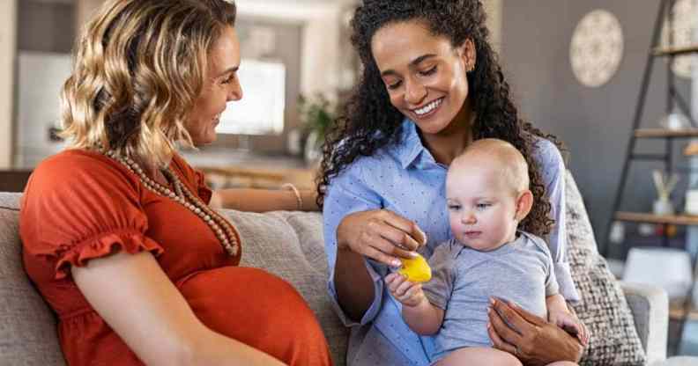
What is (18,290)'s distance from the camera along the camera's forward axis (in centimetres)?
133

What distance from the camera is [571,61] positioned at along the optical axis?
258 inches

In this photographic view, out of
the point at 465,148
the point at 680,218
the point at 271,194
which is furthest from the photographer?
the point at 680,218

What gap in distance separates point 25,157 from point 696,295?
22.6 feet

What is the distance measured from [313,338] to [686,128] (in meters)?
4.50

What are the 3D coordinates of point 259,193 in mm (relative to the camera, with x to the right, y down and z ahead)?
(-232, 26, 2184)

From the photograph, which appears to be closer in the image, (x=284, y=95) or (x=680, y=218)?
(x=680, y=218)

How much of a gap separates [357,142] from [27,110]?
796 centimetres

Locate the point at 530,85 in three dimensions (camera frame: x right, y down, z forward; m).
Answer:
(1.49, -0.80, 6.93)

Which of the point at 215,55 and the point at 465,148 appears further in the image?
the point at 465,148

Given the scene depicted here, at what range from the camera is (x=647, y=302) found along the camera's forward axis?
2.32 meters

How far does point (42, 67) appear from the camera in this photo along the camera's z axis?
8906mm

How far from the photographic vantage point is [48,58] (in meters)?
8.87

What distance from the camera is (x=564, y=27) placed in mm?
6613

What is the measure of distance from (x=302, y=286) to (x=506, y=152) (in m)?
0.57

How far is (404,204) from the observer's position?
5.74 ft

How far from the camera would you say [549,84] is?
6734 millimetres

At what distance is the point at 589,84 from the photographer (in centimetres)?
637

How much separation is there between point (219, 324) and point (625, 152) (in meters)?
5.26

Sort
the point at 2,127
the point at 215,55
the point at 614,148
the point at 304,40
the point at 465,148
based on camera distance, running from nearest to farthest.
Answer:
1. the point at 215,55
2. the point at 465,148
3. the point at 614,148
4. the point at 2,127
5. the point at 304,40

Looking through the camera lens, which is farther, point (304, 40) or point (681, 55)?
point (304, 40)

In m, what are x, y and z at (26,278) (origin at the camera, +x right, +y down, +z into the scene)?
(-0.52, 0.15, 1.36)

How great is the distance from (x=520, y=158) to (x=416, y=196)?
0.23 m
